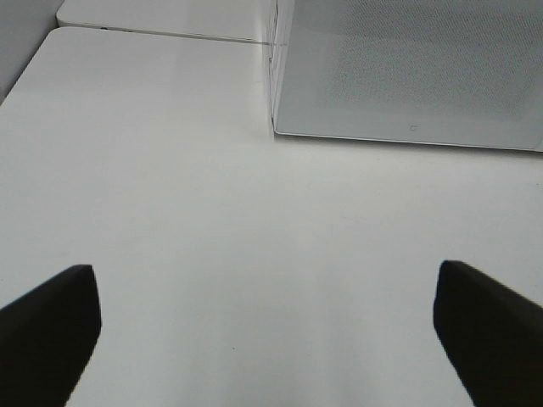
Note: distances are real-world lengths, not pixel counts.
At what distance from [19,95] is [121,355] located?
402mm

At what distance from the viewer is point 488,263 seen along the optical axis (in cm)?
44.9

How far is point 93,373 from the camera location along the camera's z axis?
0.341 meters

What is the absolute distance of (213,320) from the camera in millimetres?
380

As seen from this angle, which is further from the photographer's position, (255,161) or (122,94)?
(122,94)

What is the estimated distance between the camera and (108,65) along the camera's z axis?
636 mm

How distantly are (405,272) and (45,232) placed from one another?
0.369 metres

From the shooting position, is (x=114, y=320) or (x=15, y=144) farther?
(x=15, y=144)

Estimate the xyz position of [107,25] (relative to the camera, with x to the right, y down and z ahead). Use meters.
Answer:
(-0.274, -0.269, 0.712)

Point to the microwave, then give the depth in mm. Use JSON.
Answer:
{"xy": [407, 69], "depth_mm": 471}

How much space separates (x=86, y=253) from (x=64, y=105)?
0.809ft

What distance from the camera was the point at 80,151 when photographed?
50.8cm

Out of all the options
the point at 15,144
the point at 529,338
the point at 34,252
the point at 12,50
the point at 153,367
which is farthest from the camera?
the point at 12,50

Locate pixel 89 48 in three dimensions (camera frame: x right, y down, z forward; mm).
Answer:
(-283, -214, 662)

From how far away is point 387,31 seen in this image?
43.8cm

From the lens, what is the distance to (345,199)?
49.3 cm

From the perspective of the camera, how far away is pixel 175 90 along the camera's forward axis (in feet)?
2.001

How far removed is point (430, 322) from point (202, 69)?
1.565 ft
